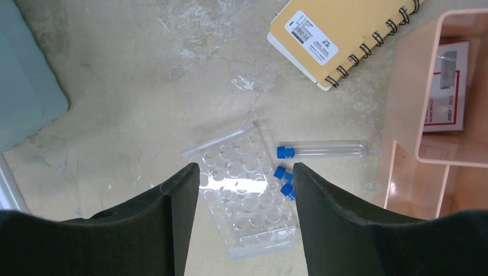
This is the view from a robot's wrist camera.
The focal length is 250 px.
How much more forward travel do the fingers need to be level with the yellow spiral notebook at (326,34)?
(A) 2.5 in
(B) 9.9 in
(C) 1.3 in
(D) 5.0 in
D
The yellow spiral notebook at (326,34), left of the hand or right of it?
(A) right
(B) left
A
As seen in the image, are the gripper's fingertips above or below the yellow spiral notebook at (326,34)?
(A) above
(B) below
B
